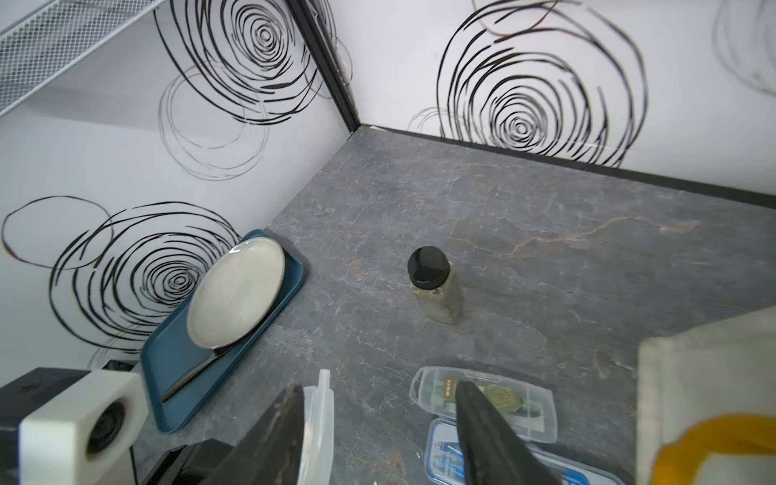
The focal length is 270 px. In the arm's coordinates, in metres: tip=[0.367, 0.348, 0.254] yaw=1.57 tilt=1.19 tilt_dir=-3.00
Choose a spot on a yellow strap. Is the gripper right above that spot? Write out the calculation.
Yellow strap: at (680, 458)
Where the gripper would land: (464, 455)
Offset right in the picture ≈ 0.133 m
Offset up in the picture ≈ -0.010 m
Picture right, in the arm's axes = (cos(yaw), sin(yaw)) = (cos(1.57), sin(1.57)) = (0.001, 1.000)
Picture up, in the arm's axes = (-sin(yaw), cos(yaw)) = (-1.000, 0.001)
Move = offset right × picture right + offset up × picture up = 0.133 × (0.001, 1.000) + (-0.010) × (-1.000, 0.001) = (0.010, 0.133) m
New position = tip + move = (0.367, 0.348) + (0.010, 0.133) = (0.377, 0.481) m
Length of the move = √(0.010² + 0.133²) = 0.133 m
Lined up (within 0.02 m)? 0.133 ≥ 0.02, so no
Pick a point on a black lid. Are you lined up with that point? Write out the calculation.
Black lid: at (427, 265)
Where the gripper would land: (464, 455)
Offset right in the picture ≈ 0.003 m
Offset up in the picture ≈ 0.137 m
Picture right, in the arm's axes = (cos(yaw), sin(yaw)) = (cos(1.57), sin(1.57)) = (0.001, 1.000)
Picture up, in the arm's axes = (-sin(yaw), cos(yaw)) = (-1.000, 0.001)
Move = offset right × picture right + offset up × picture up = 0.003 × (0.001, 1.000) + 0.137 × (-1.000, 0.001) = (-0.137, 0.003) m
New position = tip + move = (0.367, 0.348) + (-0.137, 0.003) = (0.230, 0.351) m
Length of the move = √((-0.137)² + 0.003²) = 0.137 m
Lined up (within 0.02 m)? 0.137 ≥ 0.02, so no
